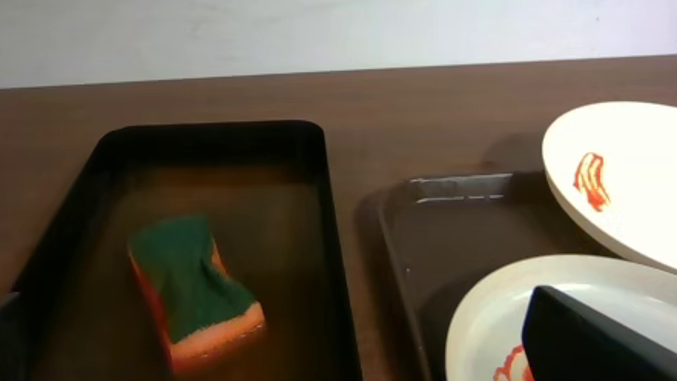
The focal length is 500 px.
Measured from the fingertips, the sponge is eight inches away.
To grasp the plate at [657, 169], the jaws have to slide right.
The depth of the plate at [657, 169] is fifteen inches.
